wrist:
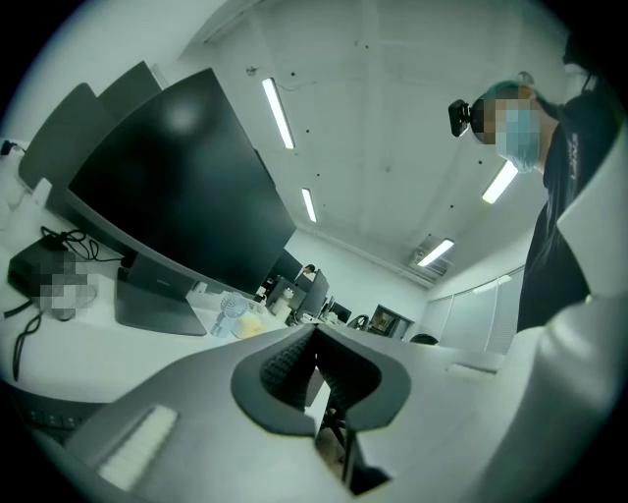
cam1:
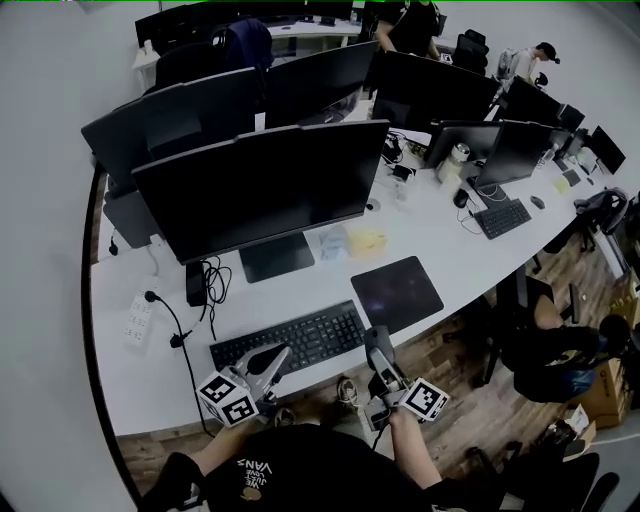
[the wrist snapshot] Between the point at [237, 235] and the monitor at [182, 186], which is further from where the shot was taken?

the point at [237, 235]

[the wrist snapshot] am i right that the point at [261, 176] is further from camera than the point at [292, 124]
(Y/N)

N

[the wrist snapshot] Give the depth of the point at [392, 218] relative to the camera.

about 3.18 m

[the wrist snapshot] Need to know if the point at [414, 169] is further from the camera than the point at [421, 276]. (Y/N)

N

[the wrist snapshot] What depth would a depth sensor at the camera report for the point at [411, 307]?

about 3.35 m

